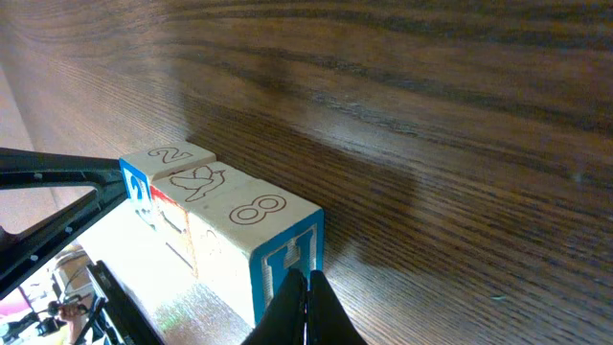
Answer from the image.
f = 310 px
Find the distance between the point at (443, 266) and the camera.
75 mm
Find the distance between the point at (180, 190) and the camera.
108 mm
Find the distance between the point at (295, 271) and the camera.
89 mm
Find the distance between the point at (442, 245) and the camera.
74 mm
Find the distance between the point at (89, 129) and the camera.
286 mm
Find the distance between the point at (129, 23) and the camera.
157 mm
